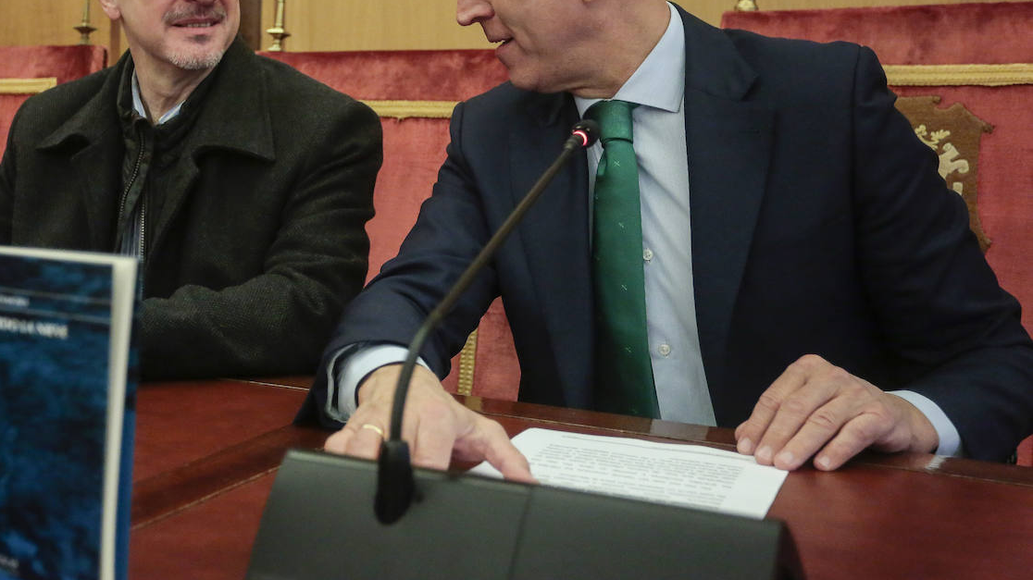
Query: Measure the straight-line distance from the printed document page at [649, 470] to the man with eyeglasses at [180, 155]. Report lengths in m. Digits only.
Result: 0.90
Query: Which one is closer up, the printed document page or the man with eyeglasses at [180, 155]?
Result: printed document page
